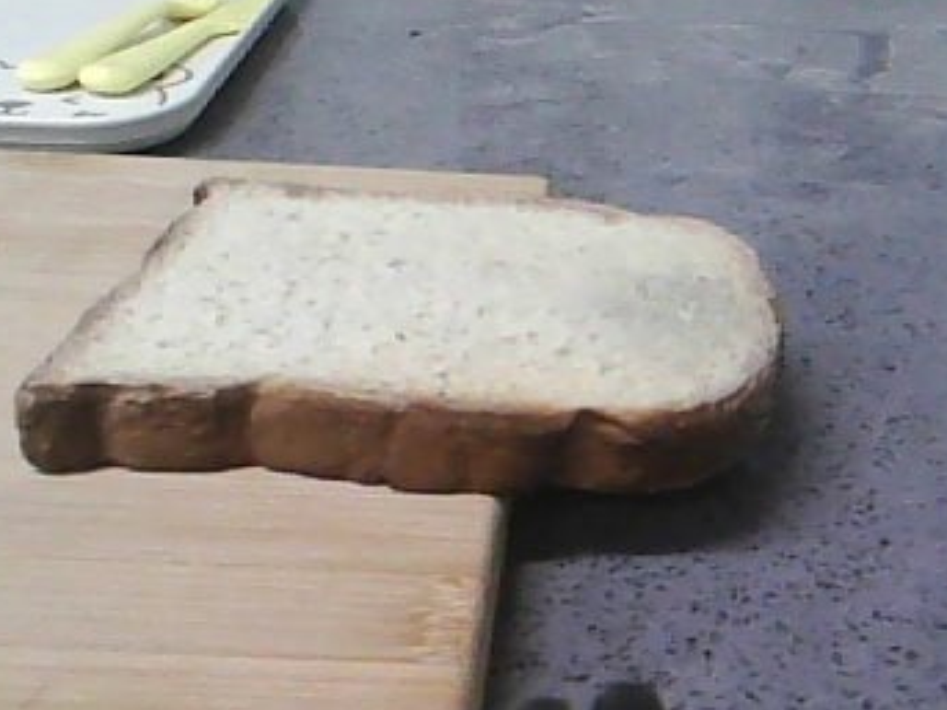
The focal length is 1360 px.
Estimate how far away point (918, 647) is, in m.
0.238
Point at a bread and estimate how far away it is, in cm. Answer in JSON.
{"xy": [407, 343], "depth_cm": 26.1}
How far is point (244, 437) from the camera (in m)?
0.249
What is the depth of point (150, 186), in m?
0.375
